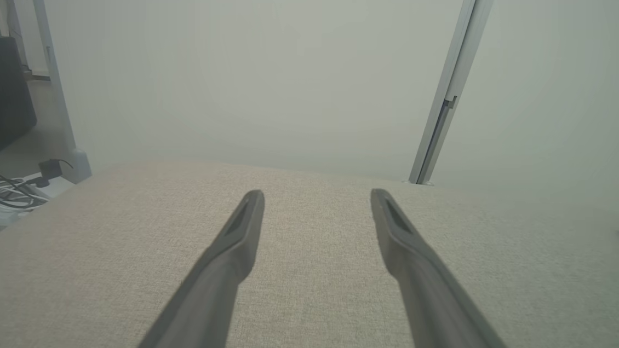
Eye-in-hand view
how far away is the point at (67, 228) from the point at (572, 120)
(in metres)
=> About 1.103m.
depth of the point at (117, 252)
(in metres)
=> About 0.281m.
Tell me the distance between the camera and the point at (52, 296). (in metres)
=> About 0.232m.
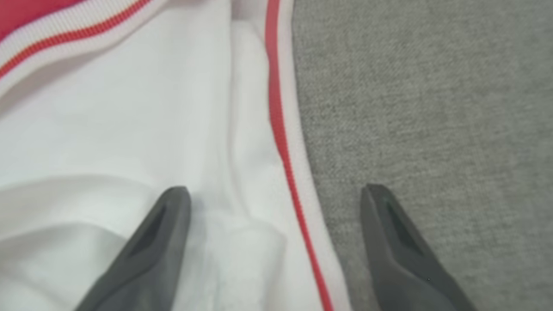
how far away is the point at (33, 186) from the point at (168, 133)
(in metres)
=> About 0.036m.
depth of the point at (280, 294)
(in metres)
=> About 0.086m.
Tell me the distance between the camera and the point at (525, 303). (in metres)
=> About 0.080m.
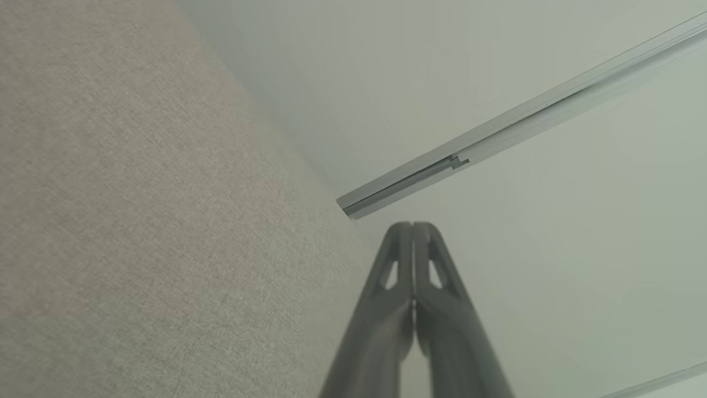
how far away is the point at (256, 234) from the point at (516, 195)
(in metres)
=> About 0.628m.
depth of the point at (573, 35)
(in metres)
=> About 0.603m.
Tell me the distance between the camera and the point at (278, 352). (in metres)
=> About 0.266m.
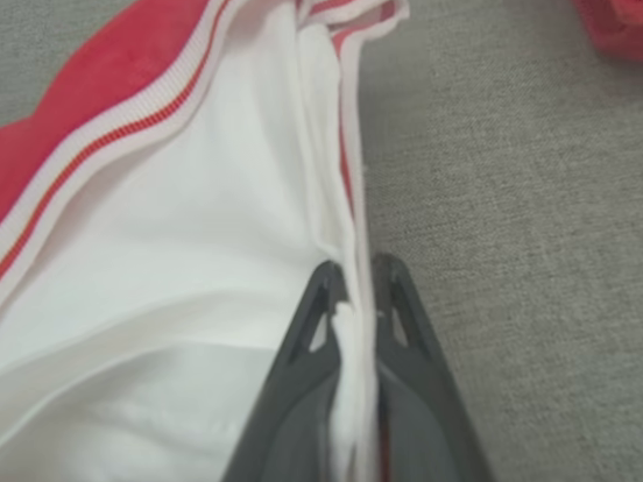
how far away is the point at (345, 77) from the point at (570, 335)
(in metres)
=> About 0.071m.
depth of the point at (486, 158)
(in metres)
=> About 0.141m.
Tell me the distance between the camera and the point at (488, 401). (in metres)
=> About 0.116m.
